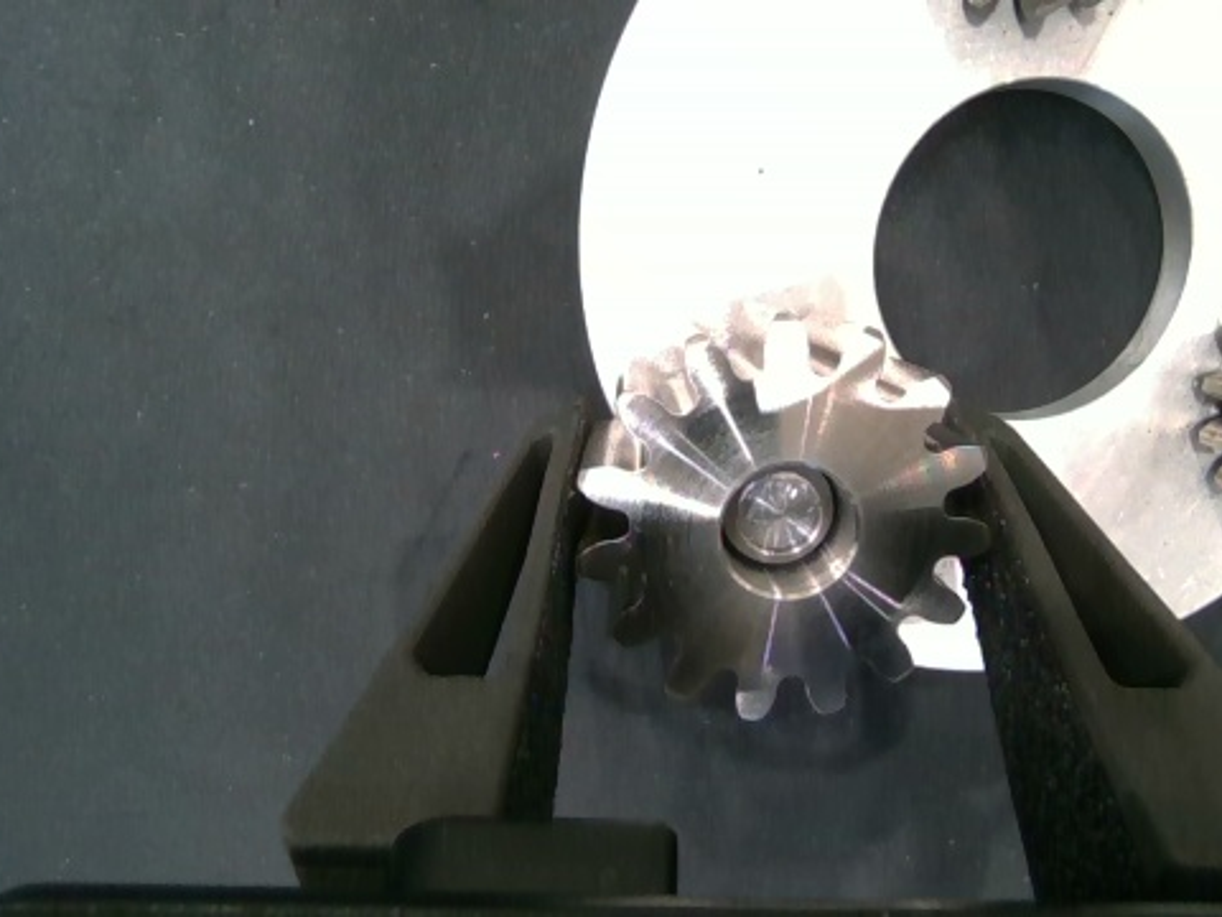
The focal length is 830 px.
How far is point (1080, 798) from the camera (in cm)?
7.5
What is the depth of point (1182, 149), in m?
0.119
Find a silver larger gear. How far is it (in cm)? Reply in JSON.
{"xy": [765, 467], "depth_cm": 9.9}
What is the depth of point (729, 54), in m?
0.111
